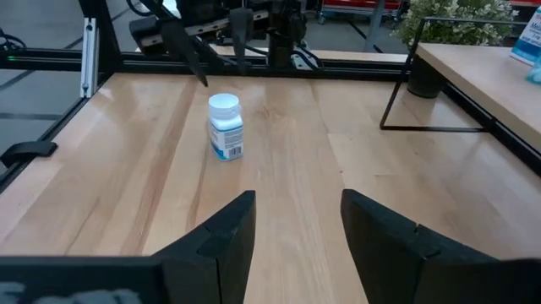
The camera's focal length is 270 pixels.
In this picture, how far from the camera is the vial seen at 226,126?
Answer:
Its depth is about 361 millimeters.
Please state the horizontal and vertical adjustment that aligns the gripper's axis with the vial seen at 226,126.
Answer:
The gripper should go 71 millimeters to the left and 37 millimeters down.
